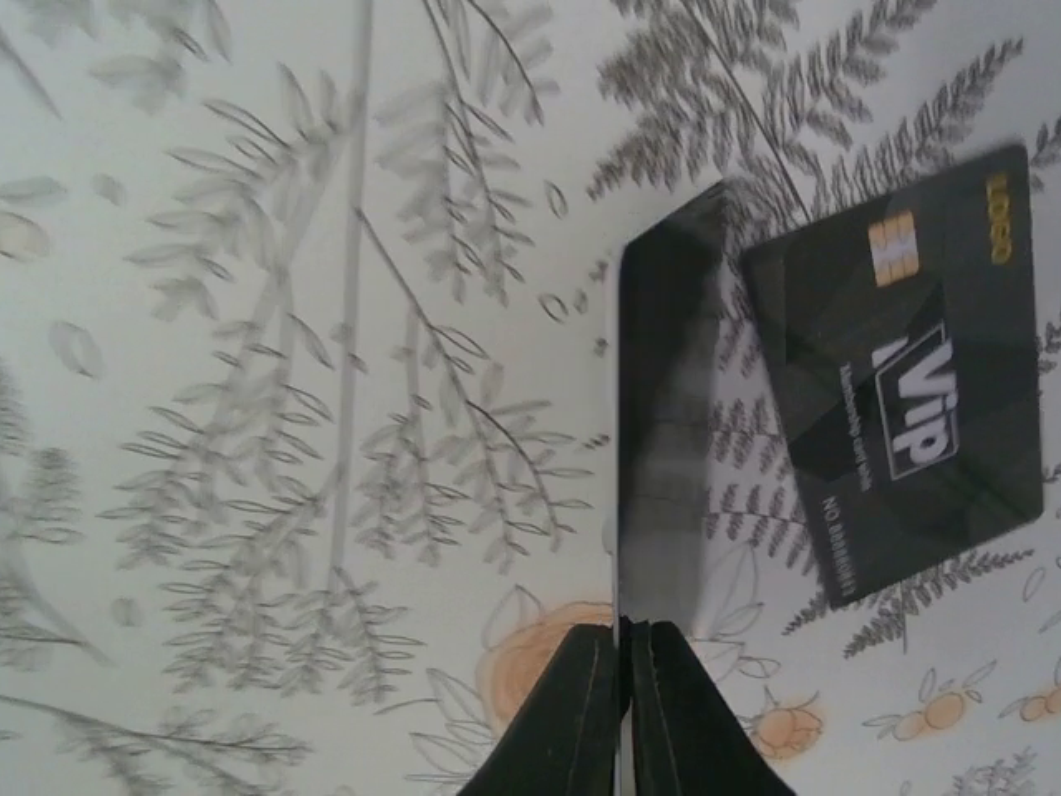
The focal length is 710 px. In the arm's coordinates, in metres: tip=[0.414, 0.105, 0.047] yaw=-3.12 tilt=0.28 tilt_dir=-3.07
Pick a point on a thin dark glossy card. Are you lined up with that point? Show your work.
Thin dark glossy card: at (667, 448)
Where the gripper would land: (574, 505)
Offset right in the image ≈ 0.017 m
Offset up in the image ≈ 0.010 m
Image right, in the arm's axes = (cos(yaw), sin(yaw)) = (cos(-3.12), sin(-3.12)) = (-1.000, -0.022)
Image up, in the arm's axes = (-sin(yaw), cos(yaw)) = (0.022, -1.000)
Move = offset right × image right + offset up × image up = 0.017 × (-1.000, -0.022) + 0.010 × (0.022, -1.000) = (-0.017, -0.010) m
New position = tip + move = (0.414, 0.105) + (-0.017, -0.010) = (0.397, 0.095) m
Distance to move = √((-0.017)² + (-0.010)²) = 0.01972 m
Lined up (within 0.02 m)? 0.01972 < 0.02, so yes
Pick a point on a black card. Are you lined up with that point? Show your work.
Black card: at (907, 398)
Where the gripper would land: (574, 505)
Offset right in the image ≈ 0.065 m
Offset up in the image ≈ 0.014 m
Image right, in the arm's axes = (cos(yaw), sin(yaw)) = (cos(-3.12), sin(-3.12)) = (-1.000, -0.022)
Image up, in the arm's axes = (-sin(yaw), cos(yaw)) = (0.022, -1.000)
Move = offset right × image right + offset up × image up = 0.065 × (-1.000, -0.022) + 0.014 × (0.022, -1.000) = (-0.065, -0.015) m
New position = tip + move = (0.414, 0.105) + (-0.065, -0.015) = (0.349, 0.090) m
Distance to move = √((-0.065)² + (-0.015)²) = 0.067 m
Lined up (within 0.02 m)? 0.067 ≥ 0.02, so no
